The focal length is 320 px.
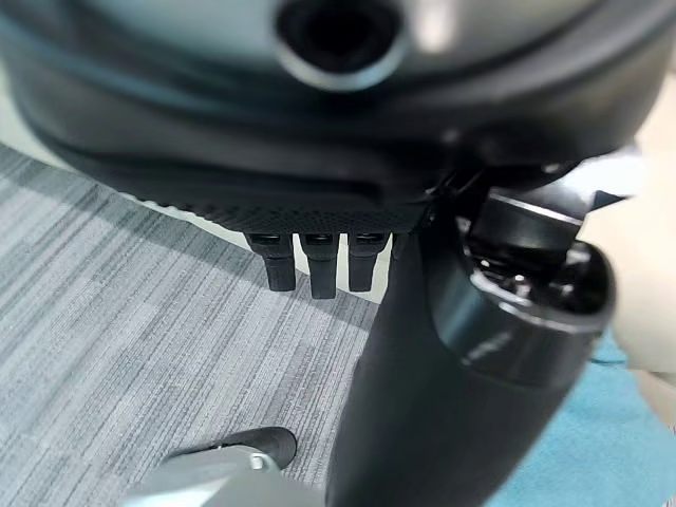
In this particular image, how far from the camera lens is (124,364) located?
0.56 meters

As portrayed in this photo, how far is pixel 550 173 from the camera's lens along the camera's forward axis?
0.06 m

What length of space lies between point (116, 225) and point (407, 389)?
30.16 inches

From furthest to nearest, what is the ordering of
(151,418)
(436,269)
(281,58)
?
(151,418) → (436,269) → (281,58)

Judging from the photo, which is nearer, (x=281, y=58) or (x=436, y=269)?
(x=281, y=58)

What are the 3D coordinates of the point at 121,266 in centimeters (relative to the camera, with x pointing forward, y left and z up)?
(62.0, 44.7, -0.1)

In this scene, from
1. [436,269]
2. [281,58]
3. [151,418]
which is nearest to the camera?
[281,58]

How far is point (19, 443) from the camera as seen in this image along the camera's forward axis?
48.9 centimetres

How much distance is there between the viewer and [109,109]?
1.97 inches

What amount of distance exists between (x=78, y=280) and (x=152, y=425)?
305mm

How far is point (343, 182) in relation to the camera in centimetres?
6.1

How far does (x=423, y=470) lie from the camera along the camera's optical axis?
0.248 feet

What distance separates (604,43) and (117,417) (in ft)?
2.29

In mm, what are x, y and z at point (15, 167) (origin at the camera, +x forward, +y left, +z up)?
(650, 698, 204)

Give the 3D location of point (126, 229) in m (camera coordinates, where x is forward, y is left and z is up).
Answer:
(0.650, 0.460, 0.074)

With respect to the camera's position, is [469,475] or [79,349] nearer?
[469,475]

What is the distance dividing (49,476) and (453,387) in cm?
70.9

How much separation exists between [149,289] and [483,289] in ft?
2.27

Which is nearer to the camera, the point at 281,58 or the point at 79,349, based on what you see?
the point at 281,58

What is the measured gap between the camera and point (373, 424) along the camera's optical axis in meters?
0.08

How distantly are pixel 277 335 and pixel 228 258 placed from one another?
0.19m

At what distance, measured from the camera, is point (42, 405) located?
514mm

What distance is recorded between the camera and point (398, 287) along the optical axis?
76 mm
